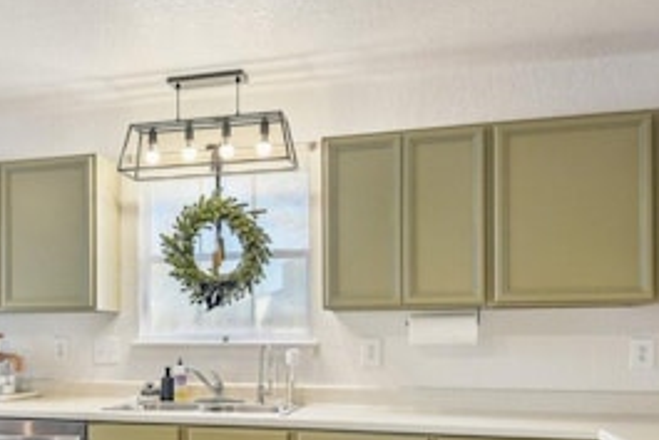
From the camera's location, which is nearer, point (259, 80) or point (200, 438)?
point (200, 438)

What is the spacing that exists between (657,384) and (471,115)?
4.68ft

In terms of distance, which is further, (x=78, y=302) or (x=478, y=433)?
(x=78, y=302)

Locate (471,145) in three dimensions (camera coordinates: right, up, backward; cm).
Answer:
(56, 28, -332)

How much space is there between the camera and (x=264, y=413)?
3.09m

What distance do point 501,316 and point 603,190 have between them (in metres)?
0.68

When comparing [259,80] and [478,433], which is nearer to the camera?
[478,433]

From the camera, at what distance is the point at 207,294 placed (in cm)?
344

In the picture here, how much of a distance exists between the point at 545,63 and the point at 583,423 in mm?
1608

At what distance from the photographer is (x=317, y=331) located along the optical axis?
3.61m

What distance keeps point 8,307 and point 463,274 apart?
220 centimetres

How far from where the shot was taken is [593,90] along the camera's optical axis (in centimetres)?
363

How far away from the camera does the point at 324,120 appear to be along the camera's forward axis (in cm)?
377

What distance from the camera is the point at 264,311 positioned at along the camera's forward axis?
3.66 meters

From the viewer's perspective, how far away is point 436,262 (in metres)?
3.29

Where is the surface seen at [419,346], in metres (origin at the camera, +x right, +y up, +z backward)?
(0.40, -0.61, -3.53)

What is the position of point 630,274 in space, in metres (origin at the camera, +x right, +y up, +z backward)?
(1.15, -0.24, -3.18)

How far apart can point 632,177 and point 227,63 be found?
68.5 inches

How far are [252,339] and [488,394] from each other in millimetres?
1122

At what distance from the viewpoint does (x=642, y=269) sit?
3166 mm

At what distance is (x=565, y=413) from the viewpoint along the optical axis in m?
3.35
